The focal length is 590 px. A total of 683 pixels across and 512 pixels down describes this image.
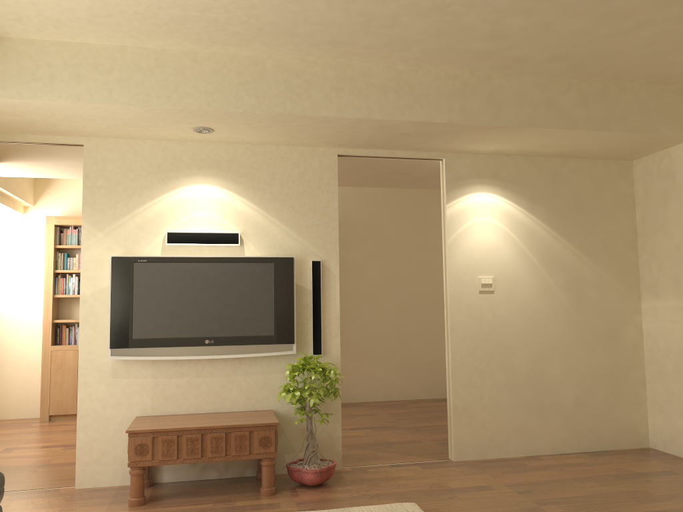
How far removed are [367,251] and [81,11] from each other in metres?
5.36

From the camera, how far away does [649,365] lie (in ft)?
17.3

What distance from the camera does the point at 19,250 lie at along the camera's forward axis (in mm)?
7326

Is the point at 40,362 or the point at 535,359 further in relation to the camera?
the point at 40,362

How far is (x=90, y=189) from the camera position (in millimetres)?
4478

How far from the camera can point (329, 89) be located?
4.12 meters

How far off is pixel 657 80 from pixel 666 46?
0.66m

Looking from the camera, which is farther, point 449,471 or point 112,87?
point 449,471

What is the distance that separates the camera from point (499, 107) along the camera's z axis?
4.38m

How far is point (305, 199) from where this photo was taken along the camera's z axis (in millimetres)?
4817

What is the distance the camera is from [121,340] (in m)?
4.32

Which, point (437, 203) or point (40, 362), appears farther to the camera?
point (437, 203)

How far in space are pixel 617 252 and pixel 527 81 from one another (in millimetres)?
1933

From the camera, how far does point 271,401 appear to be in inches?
182

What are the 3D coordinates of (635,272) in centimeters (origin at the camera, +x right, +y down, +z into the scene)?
(269, 15, 540)

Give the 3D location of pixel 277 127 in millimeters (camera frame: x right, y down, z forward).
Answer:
(-470, -942, 4318)

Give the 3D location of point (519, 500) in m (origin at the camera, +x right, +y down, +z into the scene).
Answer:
(1.17, 1.61, 3.89)

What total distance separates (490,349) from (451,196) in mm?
1347

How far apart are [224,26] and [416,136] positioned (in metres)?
1.70

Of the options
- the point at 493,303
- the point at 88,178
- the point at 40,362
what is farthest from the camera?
the point at 40,362

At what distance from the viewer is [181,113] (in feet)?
13.1

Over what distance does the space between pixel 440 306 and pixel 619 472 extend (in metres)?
4.07

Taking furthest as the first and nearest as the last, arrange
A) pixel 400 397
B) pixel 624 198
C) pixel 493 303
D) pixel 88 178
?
pixel 400 397 → pixel 624 198 → pixel 493 303 → pixel 88 178
